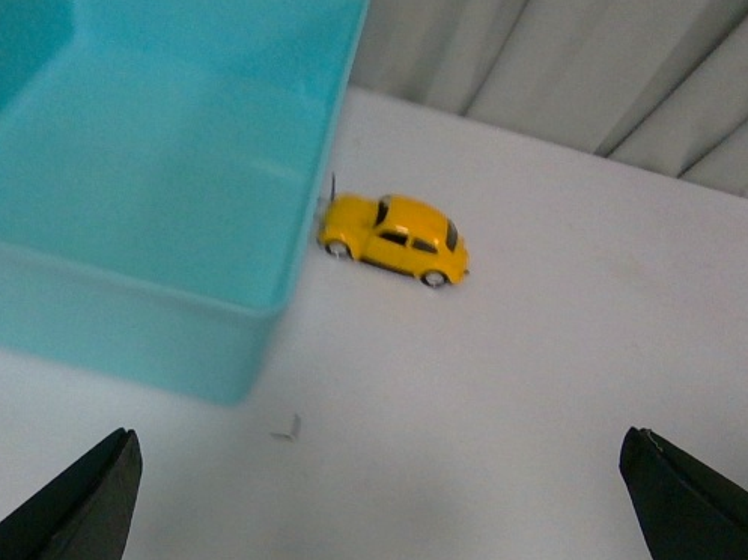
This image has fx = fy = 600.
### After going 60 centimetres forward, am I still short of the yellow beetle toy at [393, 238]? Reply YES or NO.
NO.

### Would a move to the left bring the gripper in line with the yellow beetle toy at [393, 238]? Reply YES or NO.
NO.

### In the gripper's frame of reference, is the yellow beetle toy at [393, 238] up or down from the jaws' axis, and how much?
Down 9.0 centimetres.

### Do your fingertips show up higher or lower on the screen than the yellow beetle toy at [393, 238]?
Lower.

